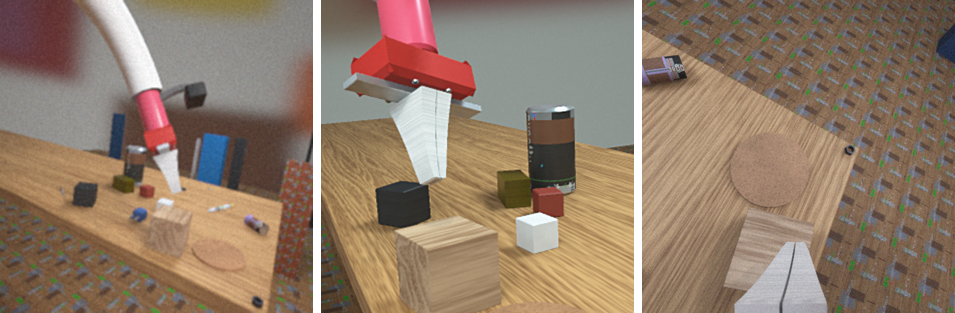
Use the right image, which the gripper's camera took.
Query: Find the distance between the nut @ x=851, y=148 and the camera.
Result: 295 mm
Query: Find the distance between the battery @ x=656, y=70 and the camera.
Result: 247 mm
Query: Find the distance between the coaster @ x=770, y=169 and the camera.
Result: 257 mm
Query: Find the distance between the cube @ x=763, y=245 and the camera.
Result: 177 mm
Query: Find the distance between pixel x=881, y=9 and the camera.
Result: 1899 mm
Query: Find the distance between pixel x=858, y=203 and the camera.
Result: 1204 mm
